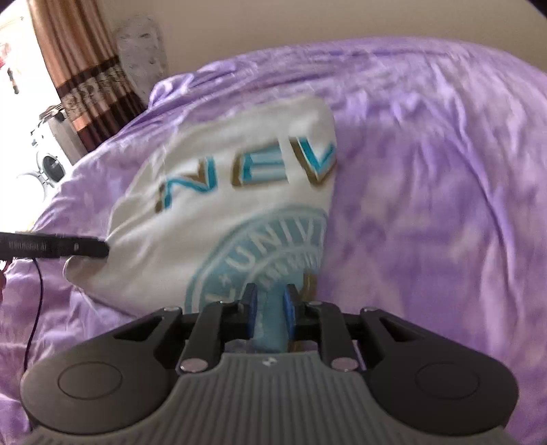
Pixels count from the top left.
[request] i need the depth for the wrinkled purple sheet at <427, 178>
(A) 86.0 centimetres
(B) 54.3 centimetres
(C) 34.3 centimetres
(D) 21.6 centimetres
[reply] (D) 21.6 centimetres
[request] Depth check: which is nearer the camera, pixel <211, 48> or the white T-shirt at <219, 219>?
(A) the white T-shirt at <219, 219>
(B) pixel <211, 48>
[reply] (A) the white T-shirt at <219, 219>
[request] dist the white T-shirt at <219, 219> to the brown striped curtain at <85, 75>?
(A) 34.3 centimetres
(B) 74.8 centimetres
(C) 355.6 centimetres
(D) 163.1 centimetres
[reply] (D) 163.1 centimetres
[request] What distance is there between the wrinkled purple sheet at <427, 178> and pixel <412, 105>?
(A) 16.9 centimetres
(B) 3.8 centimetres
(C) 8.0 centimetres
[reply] (A) 16.9 centimetres
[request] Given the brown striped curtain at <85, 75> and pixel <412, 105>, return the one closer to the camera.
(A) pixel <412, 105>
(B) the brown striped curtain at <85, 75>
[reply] (A) pixel <412, 105>
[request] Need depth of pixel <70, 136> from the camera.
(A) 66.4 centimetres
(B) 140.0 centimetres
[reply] (B) 140.0 centimetres
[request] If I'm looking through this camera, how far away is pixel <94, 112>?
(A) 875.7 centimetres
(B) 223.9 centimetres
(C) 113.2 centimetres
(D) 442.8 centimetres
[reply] (C) 113.2 centimetres
